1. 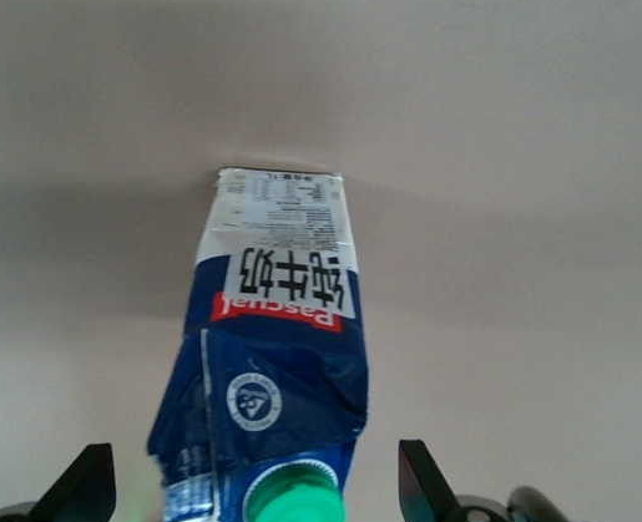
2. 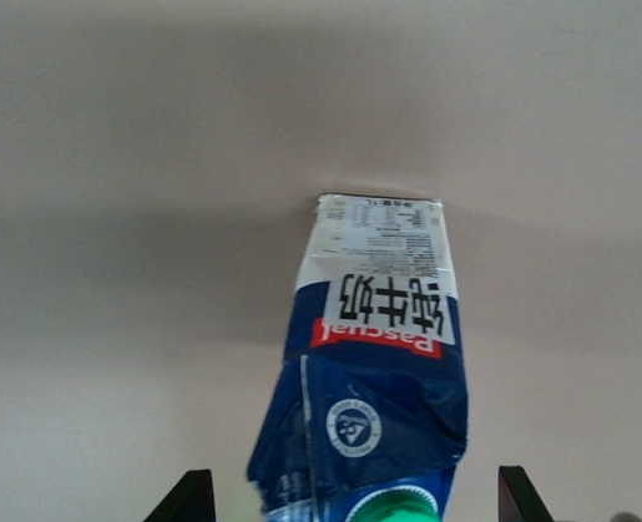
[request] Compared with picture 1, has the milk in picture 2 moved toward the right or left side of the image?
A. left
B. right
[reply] B
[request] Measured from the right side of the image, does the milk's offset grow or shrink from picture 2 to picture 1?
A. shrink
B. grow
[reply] B
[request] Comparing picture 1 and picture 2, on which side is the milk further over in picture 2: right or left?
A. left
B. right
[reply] B
